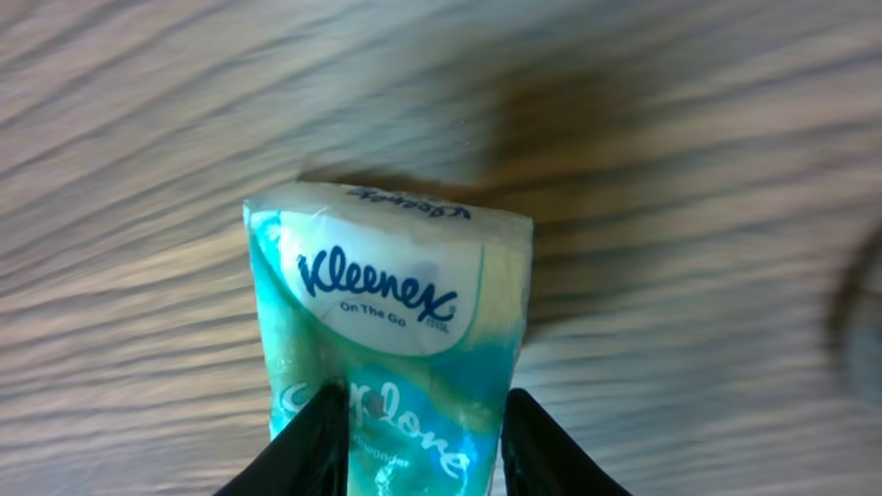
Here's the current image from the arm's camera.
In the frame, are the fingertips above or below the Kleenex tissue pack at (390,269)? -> below
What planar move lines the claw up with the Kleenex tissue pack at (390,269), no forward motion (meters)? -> 0.008 m to the left; 0.034 m up
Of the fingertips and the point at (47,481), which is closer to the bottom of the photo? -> the point at (47,481)
